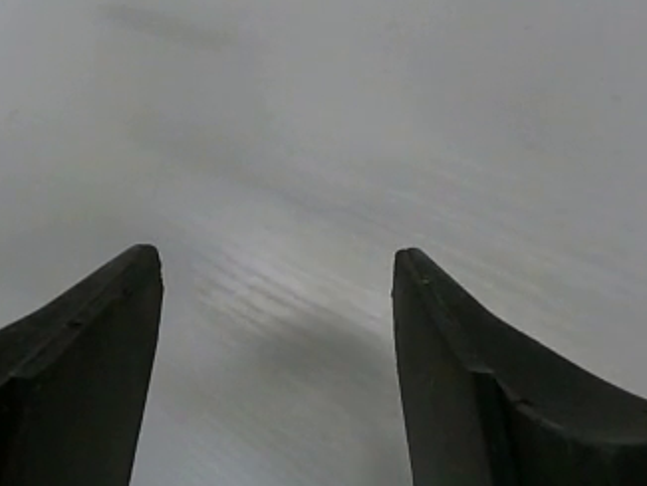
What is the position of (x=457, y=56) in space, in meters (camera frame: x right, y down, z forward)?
(0.042, -0.059, 0.242)

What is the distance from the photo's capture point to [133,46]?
294 mm

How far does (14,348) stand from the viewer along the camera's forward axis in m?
0.09

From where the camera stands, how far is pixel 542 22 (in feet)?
0.78

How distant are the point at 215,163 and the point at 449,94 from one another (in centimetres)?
8.1

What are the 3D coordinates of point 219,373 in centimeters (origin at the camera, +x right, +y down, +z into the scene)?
(-3.1, 3.8, 23.3)

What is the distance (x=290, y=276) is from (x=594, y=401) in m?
0.16

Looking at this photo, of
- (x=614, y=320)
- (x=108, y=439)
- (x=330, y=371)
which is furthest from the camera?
(x=330, y=371)

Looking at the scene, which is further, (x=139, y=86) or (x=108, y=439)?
(x=139, y=86)

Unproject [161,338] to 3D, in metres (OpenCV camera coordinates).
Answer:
(-0.050, 0.029, 0.244)

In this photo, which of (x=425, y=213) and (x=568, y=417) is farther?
(x=425, y=213)

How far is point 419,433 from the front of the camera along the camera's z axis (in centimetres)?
12.0

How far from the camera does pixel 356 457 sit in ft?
0.69

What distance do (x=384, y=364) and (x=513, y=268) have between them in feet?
0.14

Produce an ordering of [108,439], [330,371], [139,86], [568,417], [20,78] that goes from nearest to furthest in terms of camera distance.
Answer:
1. [568,417]
2. [108,439]
3. [330,371]
4. [139,86]
5. [20,78]

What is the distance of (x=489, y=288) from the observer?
0.21m

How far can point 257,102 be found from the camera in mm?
264

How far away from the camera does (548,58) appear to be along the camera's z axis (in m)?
0.23

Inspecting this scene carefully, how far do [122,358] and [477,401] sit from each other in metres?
0.06

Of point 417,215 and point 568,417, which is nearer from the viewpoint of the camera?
point 568,417

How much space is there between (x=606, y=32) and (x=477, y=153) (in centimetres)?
5.3

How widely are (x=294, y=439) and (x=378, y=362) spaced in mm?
31

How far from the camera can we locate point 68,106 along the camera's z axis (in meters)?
0.29
